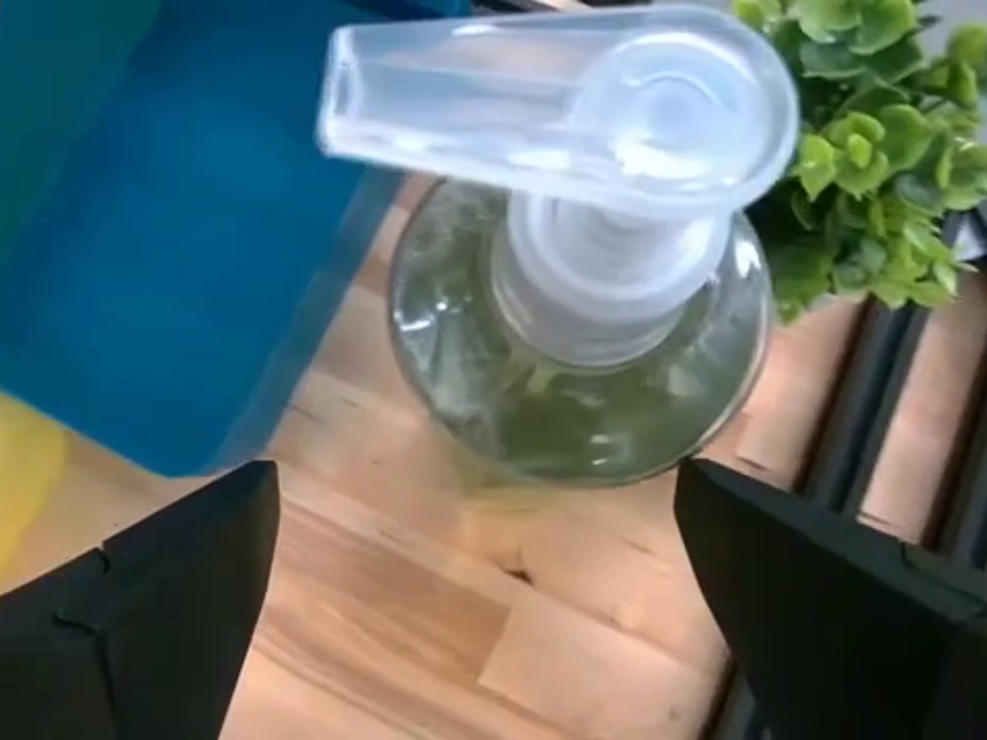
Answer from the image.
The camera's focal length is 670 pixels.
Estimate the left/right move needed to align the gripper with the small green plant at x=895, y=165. right: 4.5 inches
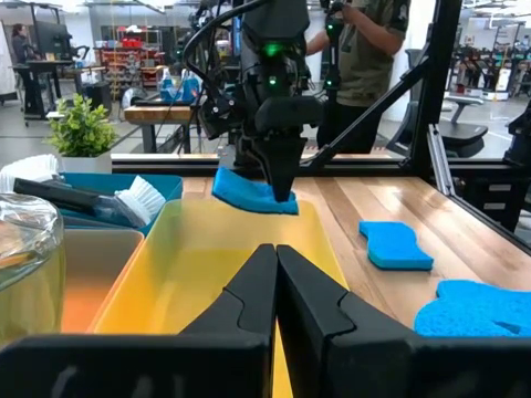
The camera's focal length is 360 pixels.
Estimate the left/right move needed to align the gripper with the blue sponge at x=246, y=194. left: 0.5 inches
